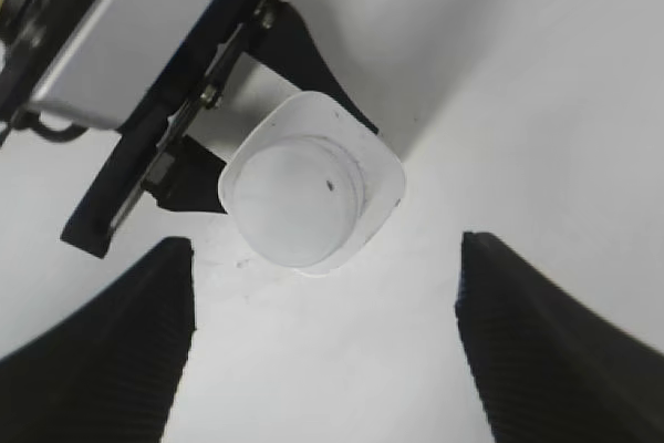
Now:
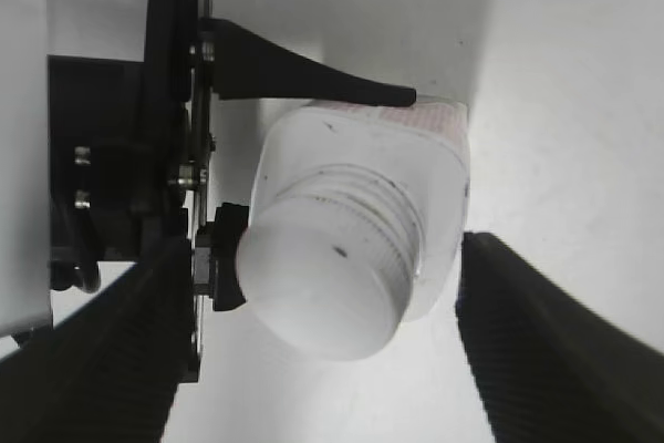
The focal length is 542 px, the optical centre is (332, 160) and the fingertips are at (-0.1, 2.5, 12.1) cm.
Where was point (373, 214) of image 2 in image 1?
[350, 178]
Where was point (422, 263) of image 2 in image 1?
[355, 229]
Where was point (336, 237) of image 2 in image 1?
[331, 176]
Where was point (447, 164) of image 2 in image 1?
[397, 178]
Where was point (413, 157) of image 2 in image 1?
[378, 162]
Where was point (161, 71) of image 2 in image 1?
[229, 12]
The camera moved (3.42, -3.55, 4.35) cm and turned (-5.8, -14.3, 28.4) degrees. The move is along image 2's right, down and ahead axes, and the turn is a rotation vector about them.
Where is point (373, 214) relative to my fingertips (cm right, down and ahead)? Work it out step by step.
Same point in image 1: (350, 178)
Lens distortion: small
Without the rotation = (350, 178) rotated by (5.8, 14.3, -28.4) degrees = (477, 79)
Parallax in y = 79 - 214 = -135 px
Pixels from centre = 79 - 160 = -81 px
Depth = (focal length · move down - pixels from centre · move ahead) / parallax = (542 · (-3.55) - (-81) · 4.35) / (-135) = (-1924.1 - (-352.35)) / (-135) = -1571.75 / (-135) = 11.6 cm
Right of the camera = (x - centre x) · depth / focal length = (373 - 332) · 11.6 / 542 = 0.9 cm
Down from the camera = (y - centre y) · depth / focal length = (214 - 160) · 11.6 / 542 = 1.2 cm
Offset = (right, down, depth) - fingertips = (0.9, 1.2, 11.6) - (-0.1, 2.5, 12.1) = (1.0, -1.3, -0.5) cm
Would the fingertips close on that exact spot? maybe
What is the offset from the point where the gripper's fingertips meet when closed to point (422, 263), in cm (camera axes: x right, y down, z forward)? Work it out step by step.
Same point in image 1: (355, 229)
Lens distortion: small
Without the rotation = (355, 229) rotated by (5.8, 14.3, -28.4) degrees = (507, 124)
Parallax in y = 124 - 263 = -139 px
Pixels from centre = 124 - 160 = -36 px
Depth = (focal length · move down - pixels from centre · move ahead) / parallax = (542 · (-3.55) - (-36) · 4.35) / (-139) = (-1924.1 - (-156.6)) / (-139) = -1767.5 / (-139) = 12.7 cm
Right of the camera = (x - centre x) · depth / focal length = (422 - 332) · 12.7 / 542 = 2.1 cm
Down from the camera = (y - centre y) · depth / focal length = (263 - 160) · 12.7 / 542 = 2.4 cm
Offset = (right, down, depth) - fingertips = (2.1, 2.4, 12.7) - (-0.1, 2.5, 12.1) = (2.2, -0.1, 0.6) cm
Would the fingertips close on that exact spot? maybe
